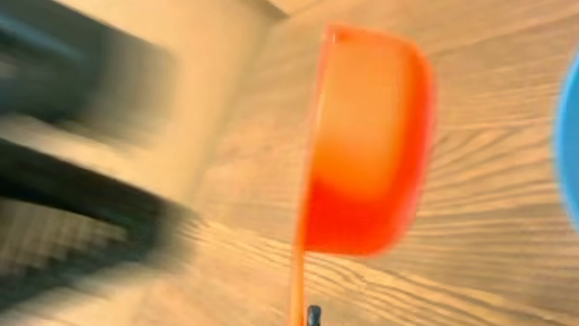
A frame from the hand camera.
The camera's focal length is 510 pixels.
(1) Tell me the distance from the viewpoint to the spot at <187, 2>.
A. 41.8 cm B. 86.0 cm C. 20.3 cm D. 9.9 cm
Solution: B
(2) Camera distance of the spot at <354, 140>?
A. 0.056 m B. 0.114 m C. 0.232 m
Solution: B
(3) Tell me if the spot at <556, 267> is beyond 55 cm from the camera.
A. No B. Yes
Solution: A
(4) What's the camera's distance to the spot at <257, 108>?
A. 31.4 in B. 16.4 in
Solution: A
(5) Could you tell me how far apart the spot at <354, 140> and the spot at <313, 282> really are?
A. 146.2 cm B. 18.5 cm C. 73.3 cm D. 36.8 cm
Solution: D
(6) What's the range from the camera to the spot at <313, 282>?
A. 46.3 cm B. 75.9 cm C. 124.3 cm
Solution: A
